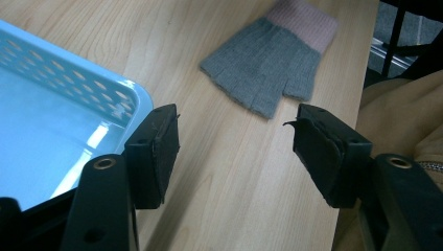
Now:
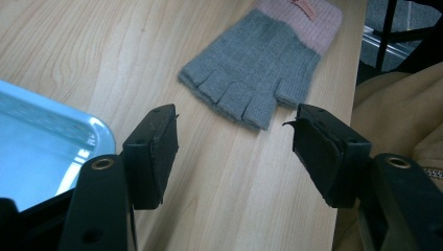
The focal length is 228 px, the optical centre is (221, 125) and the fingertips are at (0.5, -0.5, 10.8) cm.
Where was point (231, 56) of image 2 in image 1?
[243, 55]
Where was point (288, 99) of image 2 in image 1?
[294, 94]
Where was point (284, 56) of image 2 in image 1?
[290, 58]
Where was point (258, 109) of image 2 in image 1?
[266, 101]
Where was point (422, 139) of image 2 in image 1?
[424, 138]
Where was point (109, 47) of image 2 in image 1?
[138, 36]
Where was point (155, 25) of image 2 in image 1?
[180, 19]
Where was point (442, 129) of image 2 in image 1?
[442, 128]
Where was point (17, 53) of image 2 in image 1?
[58, 36]
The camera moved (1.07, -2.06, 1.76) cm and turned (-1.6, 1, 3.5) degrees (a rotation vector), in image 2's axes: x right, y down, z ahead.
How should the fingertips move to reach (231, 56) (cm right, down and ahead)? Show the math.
In image 1: (243, 55)
Lens distortion: small, but the parallax is too slight for a reliable depth
Depth by eye: about 23.1 cm
Right of the camera = (x - centre x) * depth / focal length = (231 - 221) * 23.1 / 228 = 1.0 cm
Down from the camera = (y - centre y) * depth / focal length = (56 - 125) * 23.1 / 228 = -7.0 cm
Offset = (right, down, depth) - fingertips = (1.0, -7.0, 23.1) - (0.5, -0.5, 10.8) = (0.5, -6.5, 12.3) cm
Would closing now pinch that exact spot? no
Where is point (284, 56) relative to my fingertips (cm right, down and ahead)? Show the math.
In image 1: (290, 58)
Lens distortion: small
Corrected for the turn = (290, 58) rotated by (1.6, -1, -3.5) degrees = (282, 47)
Disparity in y = 47 - 56 = -9 px, too small to triangulate
Depth by eye: about 24.2 cm
Right of the camera = (x - centre x) * depth / focal length = (284 - 221) * 24.2 / 228 = 6.7 cm
Down from the camera = (y - centre y) * depth / focal length = (56 - 125) * 24.2 / 228 = -7.3 cm
Offset = (right, down, depth) - fingertips = (6.7, -7.3, 24.2) - (0.5, -0.5, 10.8) = (6.2, -6.8, 13.4) cm
Would closing now pinch that exact spot? no
